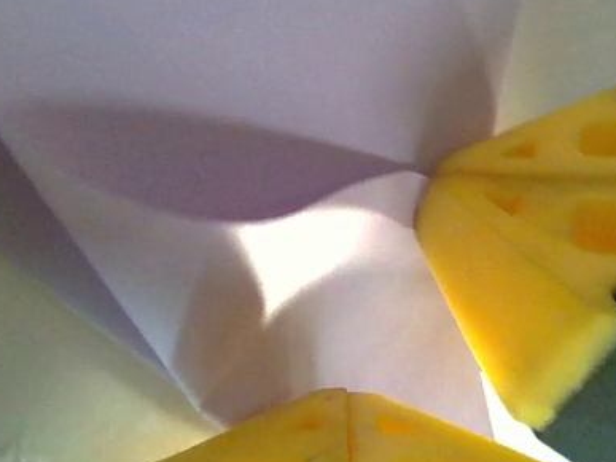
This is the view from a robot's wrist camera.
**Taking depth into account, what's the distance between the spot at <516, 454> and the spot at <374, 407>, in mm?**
Measured in 3D, the distance from the spot at <516, 454> to the spot at <374, 407> is 20mm.

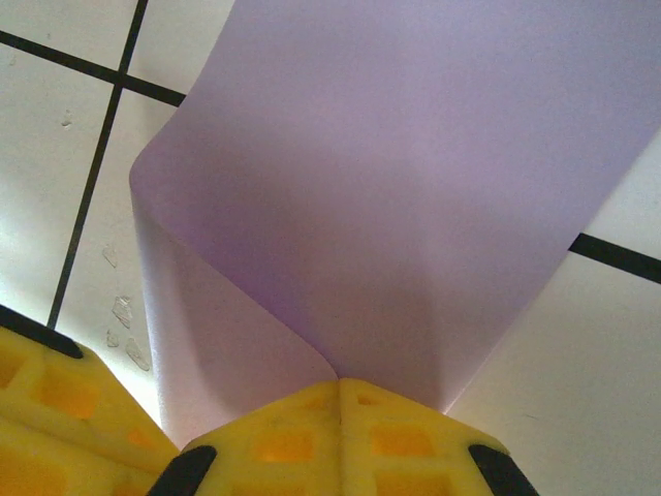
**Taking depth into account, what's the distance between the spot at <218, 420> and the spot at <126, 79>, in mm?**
Measured in 3D, the distance from the spot at <218, 420> to the spot at <126, 79> is 101mm.

